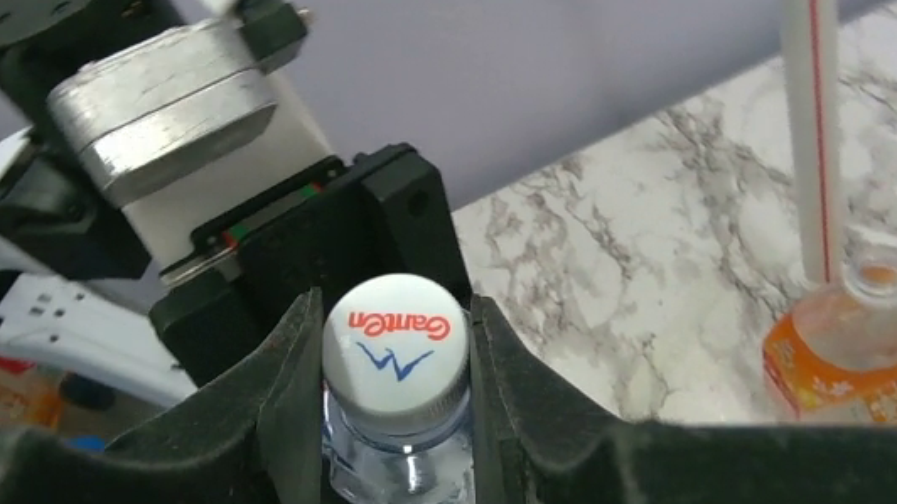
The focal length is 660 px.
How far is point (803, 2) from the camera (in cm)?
30.2
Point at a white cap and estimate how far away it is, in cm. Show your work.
Pixel: (397, 337)
Edges: (395, 273), (395, 434)
Apparent size = 434 − 273 = 161 px
True size ≈ 3.3 cm
Distance from the camera = focal length × true size / apparent size = 660 × 3.3 / 161 = 13.5 cm
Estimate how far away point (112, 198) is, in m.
0.144
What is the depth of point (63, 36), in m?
0.192
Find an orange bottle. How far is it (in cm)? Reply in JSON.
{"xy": [872, 349], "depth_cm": 33.9}
